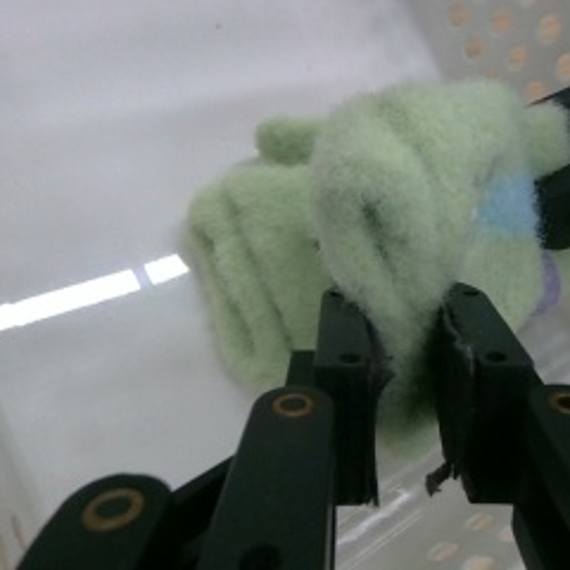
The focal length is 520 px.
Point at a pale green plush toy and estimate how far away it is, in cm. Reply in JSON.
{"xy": [378, 207], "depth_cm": 8.6}
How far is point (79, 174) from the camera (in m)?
0.15
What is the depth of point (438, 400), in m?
0.09
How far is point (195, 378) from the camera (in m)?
0.15
